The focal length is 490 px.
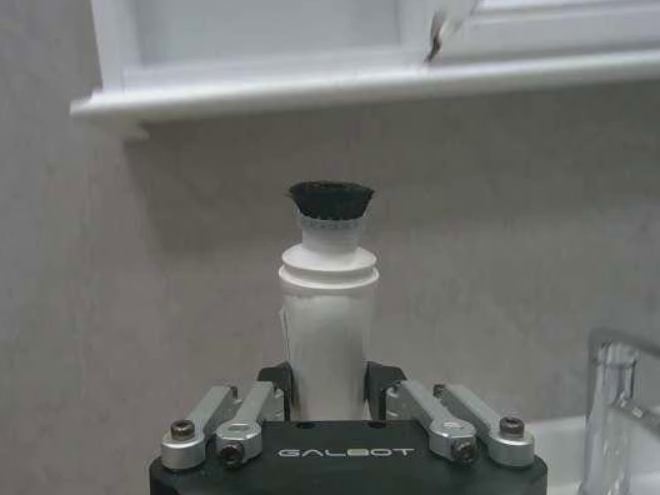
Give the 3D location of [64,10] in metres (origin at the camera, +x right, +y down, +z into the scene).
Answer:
(-0.270, -0.241, 0.492)

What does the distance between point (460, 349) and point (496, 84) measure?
285 mm

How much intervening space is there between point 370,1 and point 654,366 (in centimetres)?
52.6

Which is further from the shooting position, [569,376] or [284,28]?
[569,376]

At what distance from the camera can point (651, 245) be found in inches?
22.78

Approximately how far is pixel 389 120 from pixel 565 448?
41.5 cm

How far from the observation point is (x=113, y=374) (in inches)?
20.34

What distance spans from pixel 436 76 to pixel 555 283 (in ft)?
0.947

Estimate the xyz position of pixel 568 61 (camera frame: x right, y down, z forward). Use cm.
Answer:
(20.0, -15.6, 42.9)

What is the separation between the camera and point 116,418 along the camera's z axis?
522 mm

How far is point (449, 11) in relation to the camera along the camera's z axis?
16.37 inches

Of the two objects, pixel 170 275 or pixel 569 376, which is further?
pixel 569 376

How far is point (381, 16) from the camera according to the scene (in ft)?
1.718

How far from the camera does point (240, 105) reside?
406mm

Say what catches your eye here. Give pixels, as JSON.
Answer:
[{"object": "facial cleanser", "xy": [328, 321]}]

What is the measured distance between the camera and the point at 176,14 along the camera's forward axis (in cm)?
50.2

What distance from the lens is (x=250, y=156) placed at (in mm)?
514
